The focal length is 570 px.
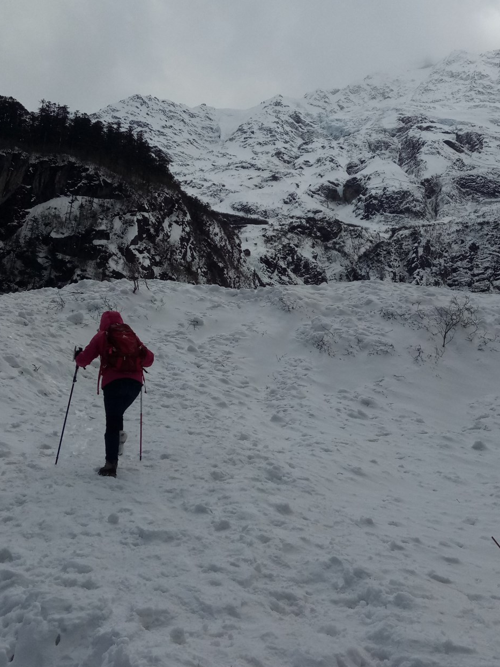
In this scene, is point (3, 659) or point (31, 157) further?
point (31, 157)

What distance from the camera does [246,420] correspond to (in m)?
10.1

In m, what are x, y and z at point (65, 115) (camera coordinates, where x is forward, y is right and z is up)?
(50.85, -16.82, 19.87)

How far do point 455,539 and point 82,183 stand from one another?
41.1m

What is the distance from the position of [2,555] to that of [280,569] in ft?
7.91

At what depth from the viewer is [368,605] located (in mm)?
4865

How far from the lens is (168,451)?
815cm

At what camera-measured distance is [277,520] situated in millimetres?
6255

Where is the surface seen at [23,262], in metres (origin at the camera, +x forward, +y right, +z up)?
(39.32, -15.66, 4.97)

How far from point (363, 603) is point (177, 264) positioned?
38.5 meters

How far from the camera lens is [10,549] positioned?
5062 millimetres

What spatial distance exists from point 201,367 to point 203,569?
7952 millimetres

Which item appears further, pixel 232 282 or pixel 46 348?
pixel 232 282

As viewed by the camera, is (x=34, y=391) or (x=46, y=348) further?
(x=46, y=348)

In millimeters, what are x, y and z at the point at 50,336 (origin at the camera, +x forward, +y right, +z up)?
(12849, -4463, -41)

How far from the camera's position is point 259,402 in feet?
37.2

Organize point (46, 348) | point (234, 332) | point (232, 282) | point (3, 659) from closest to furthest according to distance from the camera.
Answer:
point (3, 659)
point (46, 348)
point (234, 332)
point (232, 282)

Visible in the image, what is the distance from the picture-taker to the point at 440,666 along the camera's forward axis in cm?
412

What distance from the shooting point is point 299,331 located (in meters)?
14.9

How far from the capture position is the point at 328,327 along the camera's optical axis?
14.9 metres

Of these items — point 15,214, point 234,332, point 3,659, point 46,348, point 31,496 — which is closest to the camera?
point 3,659

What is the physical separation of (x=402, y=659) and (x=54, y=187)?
4328 centimetres

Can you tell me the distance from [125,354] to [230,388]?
4.90 m
